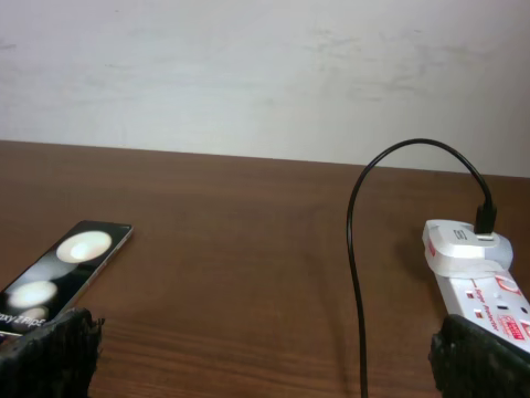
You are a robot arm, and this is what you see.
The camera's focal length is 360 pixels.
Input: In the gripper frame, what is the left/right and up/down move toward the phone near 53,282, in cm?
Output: It's 21.0cm left and 14.5cm down in the gripper's frame.
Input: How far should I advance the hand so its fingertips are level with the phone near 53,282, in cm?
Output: 20.5cm in the pointing direction.
